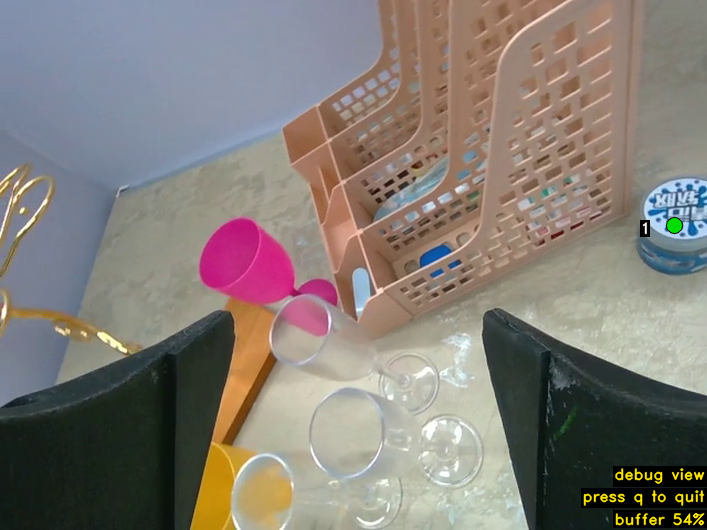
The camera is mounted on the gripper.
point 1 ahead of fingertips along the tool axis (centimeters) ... 16.9
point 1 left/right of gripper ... right
